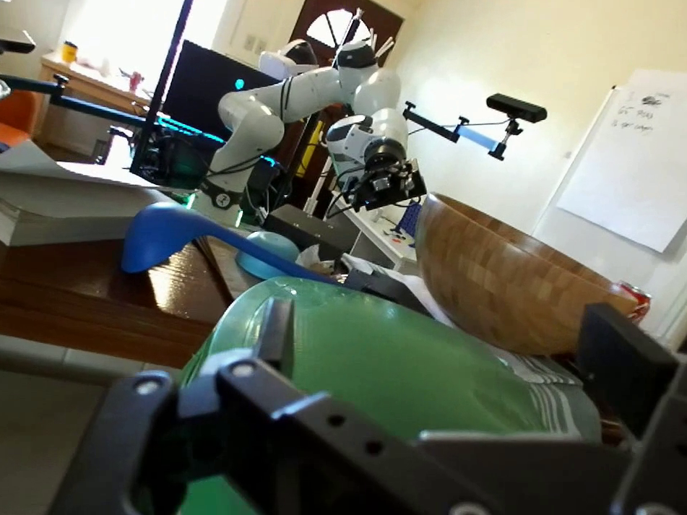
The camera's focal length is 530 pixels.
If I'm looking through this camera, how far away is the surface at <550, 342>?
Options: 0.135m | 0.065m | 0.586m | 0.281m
0.586m
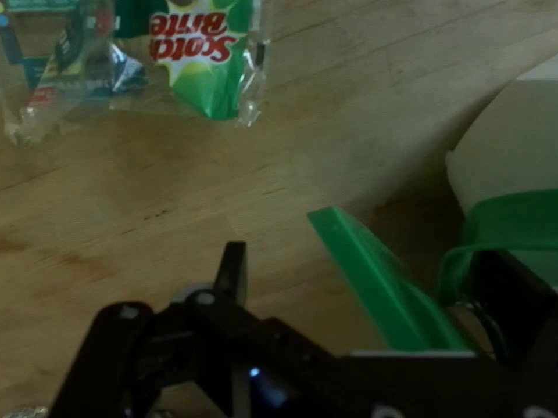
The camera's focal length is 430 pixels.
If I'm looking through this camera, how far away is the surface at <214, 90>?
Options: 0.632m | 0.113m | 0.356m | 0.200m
0.200m
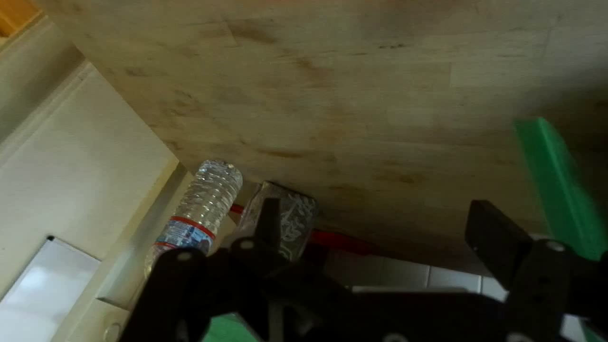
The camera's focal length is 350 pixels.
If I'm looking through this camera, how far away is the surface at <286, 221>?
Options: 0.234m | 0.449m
0.449m
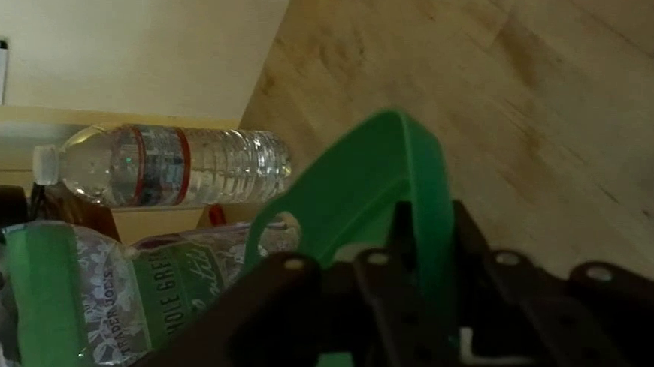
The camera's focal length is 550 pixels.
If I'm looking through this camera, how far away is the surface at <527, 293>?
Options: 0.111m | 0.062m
0.111m
